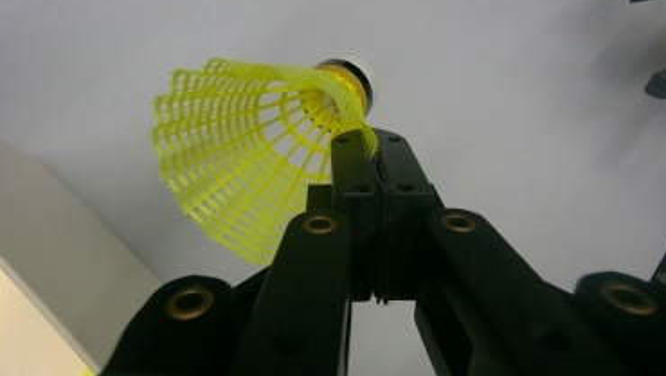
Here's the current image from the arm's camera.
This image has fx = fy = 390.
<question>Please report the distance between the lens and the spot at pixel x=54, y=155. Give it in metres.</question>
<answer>0.260 metres.</answer>
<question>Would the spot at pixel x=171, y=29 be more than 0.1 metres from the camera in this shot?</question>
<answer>Yes.</answer>
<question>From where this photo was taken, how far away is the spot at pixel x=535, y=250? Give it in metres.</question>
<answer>0.287 metres.</answer>
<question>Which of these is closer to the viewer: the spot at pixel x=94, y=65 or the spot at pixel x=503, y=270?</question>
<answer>The spot at pixel x=503, y=270.</answer>
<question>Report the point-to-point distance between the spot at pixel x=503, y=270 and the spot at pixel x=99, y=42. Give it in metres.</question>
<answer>0.314 metres.</answer>
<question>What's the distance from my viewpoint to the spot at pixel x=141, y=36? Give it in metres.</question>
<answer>0.284 metres.</answer>
